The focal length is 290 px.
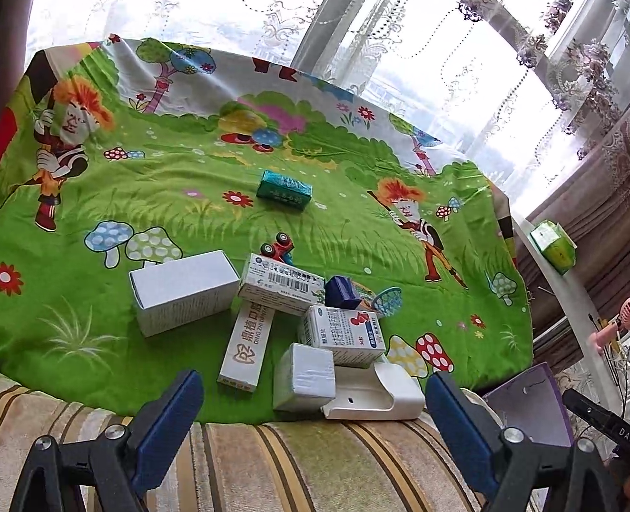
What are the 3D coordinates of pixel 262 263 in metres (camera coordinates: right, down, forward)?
(-0.044, 0.006, 0.247)

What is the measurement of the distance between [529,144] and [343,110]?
57.9cm

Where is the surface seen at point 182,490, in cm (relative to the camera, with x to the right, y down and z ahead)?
(-6.2, 10.6, 9.2)

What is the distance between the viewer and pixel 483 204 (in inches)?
21.31

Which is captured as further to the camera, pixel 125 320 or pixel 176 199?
pixel 176 199

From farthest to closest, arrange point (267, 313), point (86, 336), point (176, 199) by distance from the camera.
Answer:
point (176, 199) > point (267, 313) > point (86, 336)

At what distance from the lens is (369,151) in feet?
1.967

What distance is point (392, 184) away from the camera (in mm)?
581

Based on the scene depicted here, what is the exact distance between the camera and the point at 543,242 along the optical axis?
606 mm

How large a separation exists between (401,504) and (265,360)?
0.156 meters

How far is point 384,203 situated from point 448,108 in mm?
407

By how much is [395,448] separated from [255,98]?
592mm

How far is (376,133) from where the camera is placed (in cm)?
62.8

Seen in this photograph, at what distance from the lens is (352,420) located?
19.3cm

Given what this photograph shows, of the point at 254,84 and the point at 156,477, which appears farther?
the point at 254,84

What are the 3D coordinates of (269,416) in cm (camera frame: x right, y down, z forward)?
(-3.5, 12.2, 19.9)

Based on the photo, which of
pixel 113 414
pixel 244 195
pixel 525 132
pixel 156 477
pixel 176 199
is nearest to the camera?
pixel 156 477

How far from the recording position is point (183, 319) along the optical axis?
0.706 ft

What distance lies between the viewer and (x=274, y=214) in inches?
14.81

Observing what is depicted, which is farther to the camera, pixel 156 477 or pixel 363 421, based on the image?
pixel 363 421

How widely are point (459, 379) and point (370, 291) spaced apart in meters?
0.163

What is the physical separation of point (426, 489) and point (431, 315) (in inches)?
10.63

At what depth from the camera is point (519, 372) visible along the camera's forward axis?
38.3 centimetres
